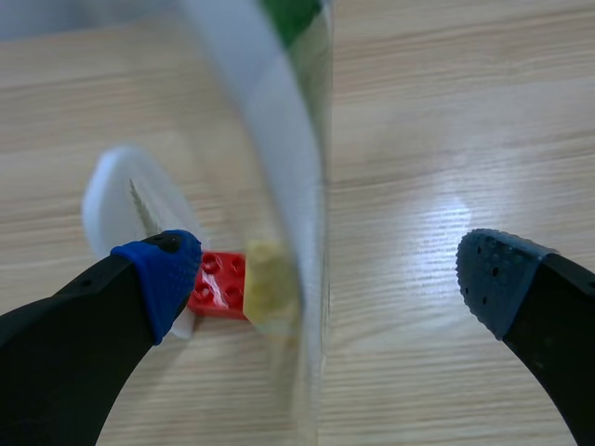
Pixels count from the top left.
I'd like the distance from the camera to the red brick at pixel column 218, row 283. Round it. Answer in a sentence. The camera is separated from the red brick at pixel column 218, row 283 by 19 cm.
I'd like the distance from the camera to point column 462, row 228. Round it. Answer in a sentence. The camera is separated from point column 462, row 228 by 21 cm.
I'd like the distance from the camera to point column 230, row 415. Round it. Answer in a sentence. The camera is separated from point column 230, row 415 by 18 cm.
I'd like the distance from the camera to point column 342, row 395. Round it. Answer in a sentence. The camera is separated from point column 342, row 395 by 18 cm.
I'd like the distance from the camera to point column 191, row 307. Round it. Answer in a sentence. The camera is separated from point column 191, row 307 by 19 cm.
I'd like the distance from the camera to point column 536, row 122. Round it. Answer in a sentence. The camera is separated from point column 536, row 122 by 24 cm.
